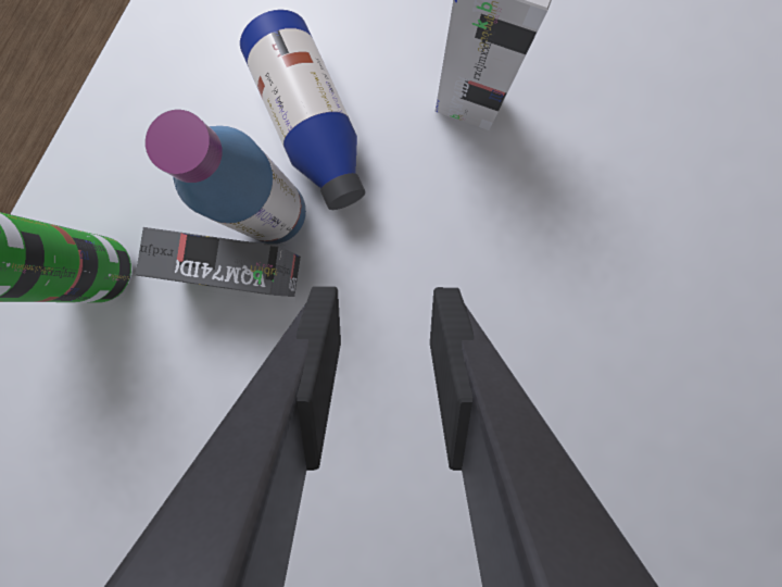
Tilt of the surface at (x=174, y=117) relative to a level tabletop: 0°
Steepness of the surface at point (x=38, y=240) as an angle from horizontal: 90°
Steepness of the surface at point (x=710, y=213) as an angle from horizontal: 0°
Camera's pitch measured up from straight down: 2°
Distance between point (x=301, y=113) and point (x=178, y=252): 12.2 cm
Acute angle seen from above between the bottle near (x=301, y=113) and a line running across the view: 66°
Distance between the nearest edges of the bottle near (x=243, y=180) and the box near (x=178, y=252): 0.6 cm
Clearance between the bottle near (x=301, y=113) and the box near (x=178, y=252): 4.1 cm
